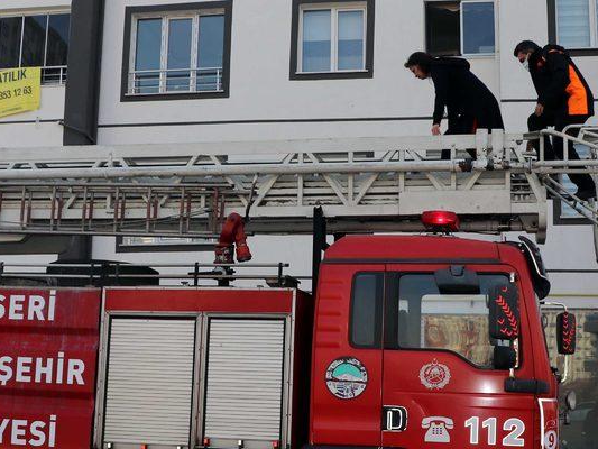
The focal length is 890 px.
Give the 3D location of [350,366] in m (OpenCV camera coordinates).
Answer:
(0.39, 1.06, 6.65)

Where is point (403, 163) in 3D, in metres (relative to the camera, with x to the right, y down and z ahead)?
(0.87, -0.51, 7.41)

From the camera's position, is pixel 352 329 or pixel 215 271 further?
pixel 215 271

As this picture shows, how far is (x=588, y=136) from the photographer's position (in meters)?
7.98

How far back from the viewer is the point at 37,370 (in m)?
7.29

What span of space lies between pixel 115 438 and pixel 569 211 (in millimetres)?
9802

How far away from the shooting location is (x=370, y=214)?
7564 mm

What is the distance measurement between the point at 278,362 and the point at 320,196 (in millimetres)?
1583

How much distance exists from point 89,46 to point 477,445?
41.0 feet

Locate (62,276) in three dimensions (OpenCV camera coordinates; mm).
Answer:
(-2063, 455, 7718)

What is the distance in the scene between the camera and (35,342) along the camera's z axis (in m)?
7.35

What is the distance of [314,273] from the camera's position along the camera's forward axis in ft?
23.9

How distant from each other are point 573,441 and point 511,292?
30.5 ft

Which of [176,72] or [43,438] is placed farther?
[176,72]

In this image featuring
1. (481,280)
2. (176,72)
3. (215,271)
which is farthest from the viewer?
(176,72)

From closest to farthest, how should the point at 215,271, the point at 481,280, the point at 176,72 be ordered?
the point at 481,280 → the point at 215,271 → the point at 176,72

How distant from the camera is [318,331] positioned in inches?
267

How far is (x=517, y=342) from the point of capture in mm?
6517

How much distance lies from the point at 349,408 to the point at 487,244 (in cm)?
163

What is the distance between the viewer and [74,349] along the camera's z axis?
23.9ft

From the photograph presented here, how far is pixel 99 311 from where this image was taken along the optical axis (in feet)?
24.1

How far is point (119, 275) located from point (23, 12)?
11.5 m

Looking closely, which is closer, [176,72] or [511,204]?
[511,204]
